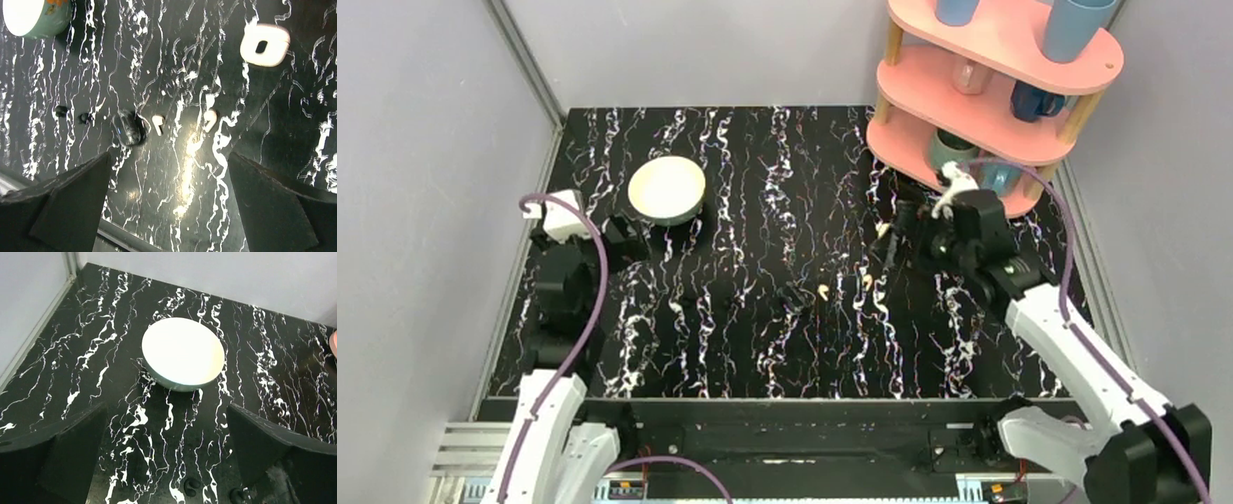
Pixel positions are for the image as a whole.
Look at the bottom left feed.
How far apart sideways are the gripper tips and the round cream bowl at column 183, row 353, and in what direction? Right by 0.030 m
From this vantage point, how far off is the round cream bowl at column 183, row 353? 0.422 m
